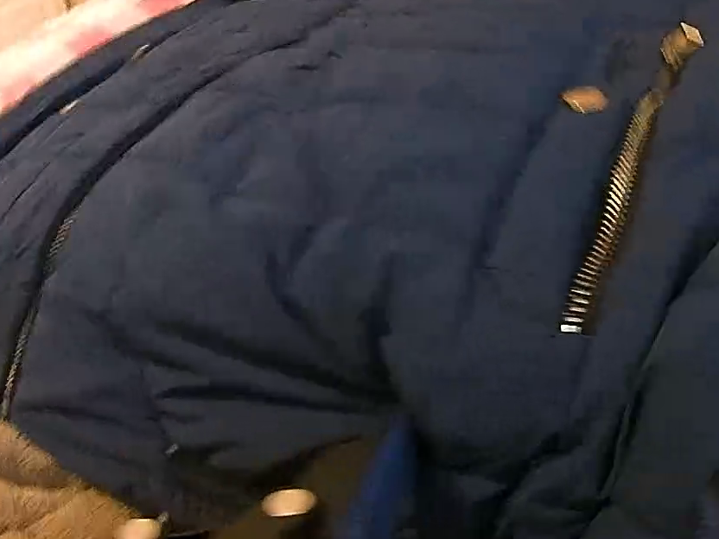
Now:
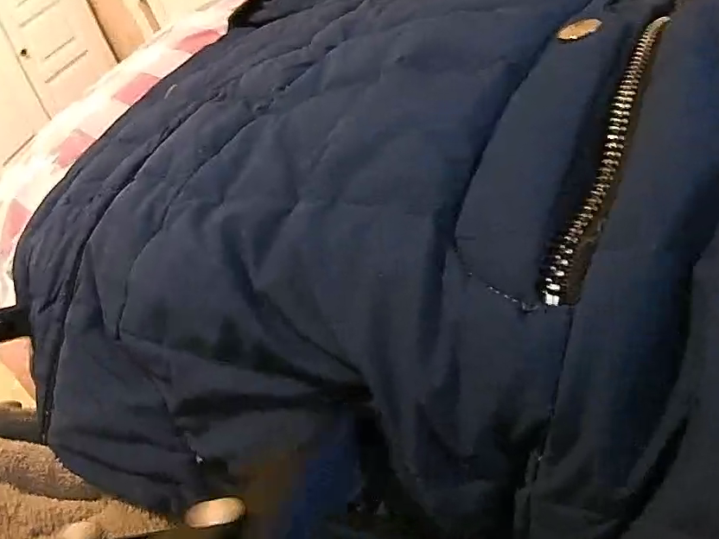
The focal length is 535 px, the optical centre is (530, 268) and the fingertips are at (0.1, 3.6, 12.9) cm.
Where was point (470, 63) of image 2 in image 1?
[482, 104]
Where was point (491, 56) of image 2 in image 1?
[500, 101]
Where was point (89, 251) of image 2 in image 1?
[74, 222]
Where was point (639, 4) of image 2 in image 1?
[629, 77]
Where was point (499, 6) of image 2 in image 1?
[503, 51]
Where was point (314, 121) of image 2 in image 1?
[332, 132]
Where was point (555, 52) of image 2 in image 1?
[562, 114]
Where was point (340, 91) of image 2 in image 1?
[353, 105]
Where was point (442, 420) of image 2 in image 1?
[467, 429]
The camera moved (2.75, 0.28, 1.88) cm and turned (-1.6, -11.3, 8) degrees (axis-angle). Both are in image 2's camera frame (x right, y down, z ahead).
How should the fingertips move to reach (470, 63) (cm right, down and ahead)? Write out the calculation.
Match in image 1: (482, 104)
Lens distortion: small
Corrected for the turn = (482, 104) rotated by (1.6, 11.3, -8) degrees = (564, 89)
Parallax in x = 564 − 470 = 94 px
Pixels from centre = 564 − 530 = 34 px
Depth = (focal length × move right − pixels from centre × move ahead) ÷ parallax = (535 × 2.75 − 34 × 1.88) ÷ 94 = (1471.25 − 63.92) ÷ 94 = 1407.33 ÷ 94 = 15.0 cm
Right of the camera ≈ -1.8 cm
Down from the camera ≈ -6.1 cm
Offset = (right, down, depth) − fingertips = (-1.8, -6.1, 15.0) − (0.1, 3.6, 12.9) = (-1.9, -9.7, 2.1) cm
Between the fingers? no
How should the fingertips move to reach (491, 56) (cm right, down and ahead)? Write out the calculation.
Match in image 1: (500, 101)
Lens distortion: small
Corrected for the turn = (500, 101) rotated by (1.6, 11.3, -8) degrees = (581, 82)
Parallax in x = 581 − 491 = 90 px
Pixels from centre = 581 − 530 = 51 px
Depth = (focal length × move right − pixels from centre × move ahead) ÷ parallax = (535 × 2.75 − 51 × 1.88) ÷ 90 = (1471.25 − 95.88) ÷ 90 = 1375.37 ÷ 90 = 15.3 cm
Right of the camera ≈ -1.2 cm
Down from the camera ≈ -6.4 cm
Offset = (right, down, depth) − fingertips = (-1.2, -6.4, 15.3) − (0.1, 3.6, 12.9) = (-1.3, -10.0, 2.4) cm
Between the fingers? no
